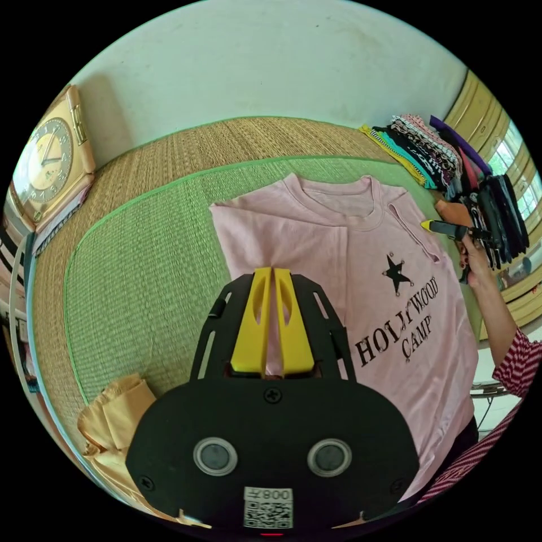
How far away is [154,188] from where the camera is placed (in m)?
0.194

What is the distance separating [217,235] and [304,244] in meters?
0.106

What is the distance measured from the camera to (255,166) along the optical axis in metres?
0.230

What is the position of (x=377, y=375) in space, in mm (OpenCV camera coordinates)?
(130, 123, 147)

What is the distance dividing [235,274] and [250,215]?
0.078 metres

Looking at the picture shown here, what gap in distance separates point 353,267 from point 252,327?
0.547 feet

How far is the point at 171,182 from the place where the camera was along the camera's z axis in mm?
200

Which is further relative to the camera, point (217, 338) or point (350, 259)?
point (350, 259)

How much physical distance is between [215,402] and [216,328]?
3.8 cm

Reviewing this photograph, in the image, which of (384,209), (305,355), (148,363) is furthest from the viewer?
(384,209)

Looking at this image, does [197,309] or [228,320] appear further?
[197,309]

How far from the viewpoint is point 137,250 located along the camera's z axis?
0.159 metres

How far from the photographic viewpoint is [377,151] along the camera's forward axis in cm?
37.8

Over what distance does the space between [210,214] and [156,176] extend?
0.160 m

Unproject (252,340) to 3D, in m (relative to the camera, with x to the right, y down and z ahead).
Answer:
(-0.010, 0.031, 0.072)

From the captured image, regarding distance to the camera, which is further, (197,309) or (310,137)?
(310,137)

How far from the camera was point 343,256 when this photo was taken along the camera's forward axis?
19.4 cm

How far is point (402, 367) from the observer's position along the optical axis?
0.153 metres

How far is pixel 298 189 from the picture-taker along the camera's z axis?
22.0 cm

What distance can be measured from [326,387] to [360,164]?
1.486 ft

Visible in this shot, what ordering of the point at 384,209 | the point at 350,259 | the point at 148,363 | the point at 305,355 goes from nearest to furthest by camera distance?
the point at 305,355 → the point at 148,363 → the point at 350,259 → the point at 384,209

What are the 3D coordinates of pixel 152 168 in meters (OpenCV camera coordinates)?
(-0.234, -0.209, 0.208)

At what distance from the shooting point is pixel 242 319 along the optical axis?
8.2cm
